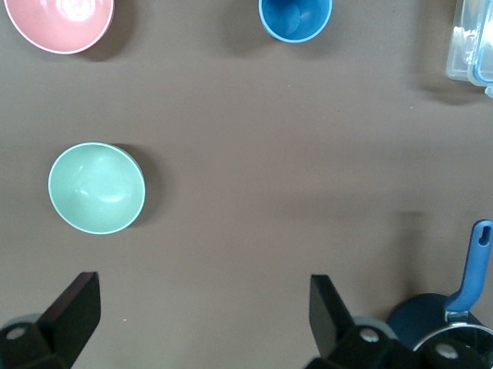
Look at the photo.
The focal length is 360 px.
[request] Q: how far are the fingertips from the green bowl at (x=96, y=183)? Tell me briefly.
[reply] 43.0cm, roughly.
